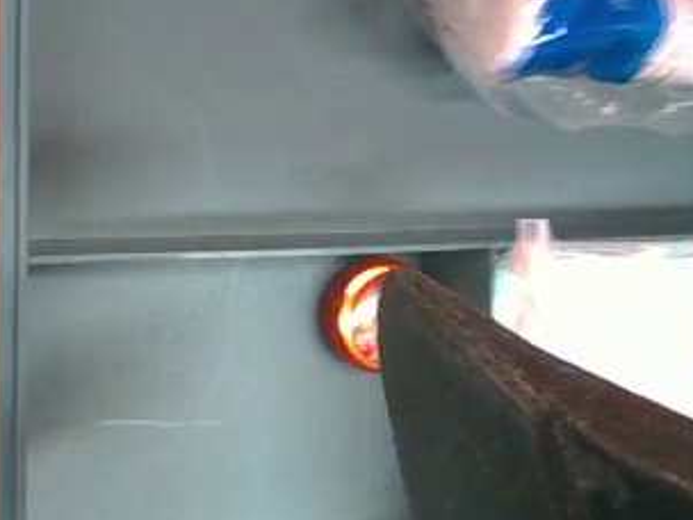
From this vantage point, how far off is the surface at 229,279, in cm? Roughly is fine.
Roughly 21 centimetres.

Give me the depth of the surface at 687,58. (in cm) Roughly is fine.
The surface at 687,58 sits about 24 centimetres away.

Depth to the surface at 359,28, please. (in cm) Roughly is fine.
22 centimetres.

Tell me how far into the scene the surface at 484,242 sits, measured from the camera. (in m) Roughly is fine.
Roughly 0.24 metres.

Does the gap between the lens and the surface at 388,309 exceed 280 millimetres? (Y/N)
N

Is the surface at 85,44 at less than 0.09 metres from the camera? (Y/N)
N

